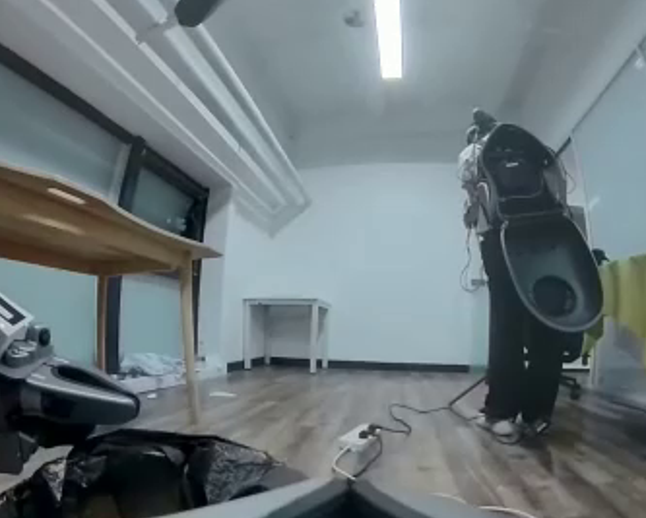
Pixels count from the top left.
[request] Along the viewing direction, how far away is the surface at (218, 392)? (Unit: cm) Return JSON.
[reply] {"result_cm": 171.4}
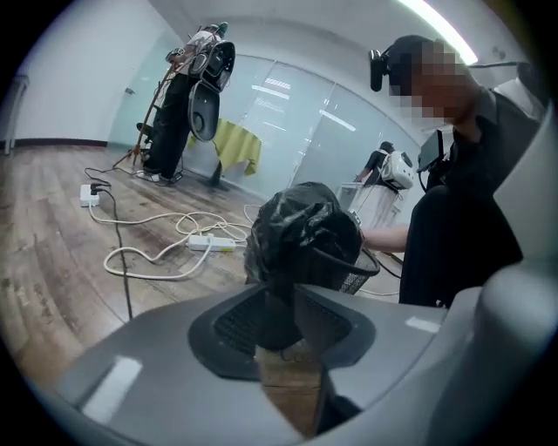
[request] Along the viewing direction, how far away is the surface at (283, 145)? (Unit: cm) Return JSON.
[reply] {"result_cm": 189.6}
